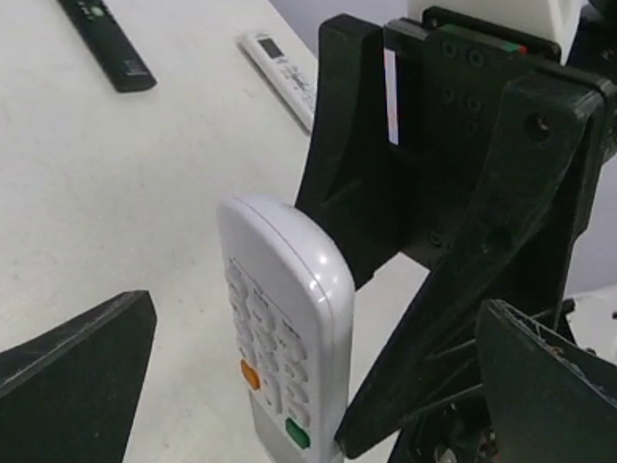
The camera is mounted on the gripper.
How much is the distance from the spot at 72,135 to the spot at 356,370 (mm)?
289 mm.

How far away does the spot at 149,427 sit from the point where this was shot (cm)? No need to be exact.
37 cm.

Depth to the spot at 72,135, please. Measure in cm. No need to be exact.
45 cm.

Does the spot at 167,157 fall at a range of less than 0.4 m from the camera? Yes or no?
No.

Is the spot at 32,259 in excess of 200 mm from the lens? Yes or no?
Yes.

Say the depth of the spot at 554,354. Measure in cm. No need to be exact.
10 cm.

